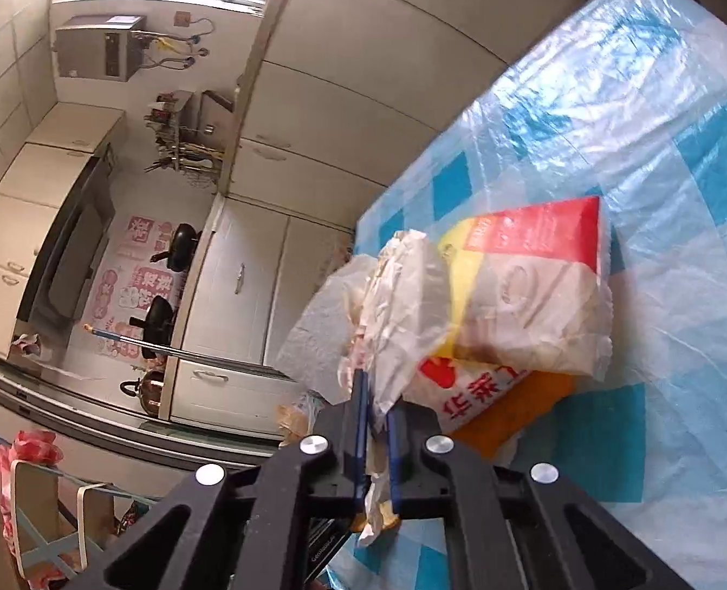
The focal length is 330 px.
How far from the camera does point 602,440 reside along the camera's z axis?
119mm

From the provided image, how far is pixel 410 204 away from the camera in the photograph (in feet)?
1.208

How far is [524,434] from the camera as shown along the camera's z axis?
16.5 centimetres

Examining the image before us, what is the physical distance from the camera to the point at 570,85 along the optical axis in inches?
6.79

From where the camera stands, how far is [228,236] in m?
1.384

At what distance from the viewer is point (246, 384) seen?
1.157 metres

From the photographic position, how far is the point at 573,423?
139 millimetres

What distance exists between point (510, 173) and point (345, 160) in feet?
3.719

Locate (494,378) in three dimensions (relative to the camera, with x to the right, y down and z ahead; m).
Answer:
(0.053, 0.034, 0.125)

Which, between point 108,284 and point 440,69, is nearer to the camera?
point 440,69

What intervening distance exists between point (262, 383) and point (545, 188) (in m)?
1.177

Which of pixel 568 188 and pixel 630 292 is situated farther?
pixel 568 188

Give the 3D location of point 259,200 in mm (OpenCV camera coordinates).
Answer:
(-495, -451, 1488)

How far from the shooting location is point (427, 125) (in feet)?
3.477

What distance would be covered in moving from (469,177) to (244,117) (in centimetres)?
108.6

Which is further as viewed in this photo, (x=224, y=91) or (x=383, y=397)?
(x=224, y=91)

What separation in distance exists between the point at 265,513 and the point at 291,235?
154.1cm
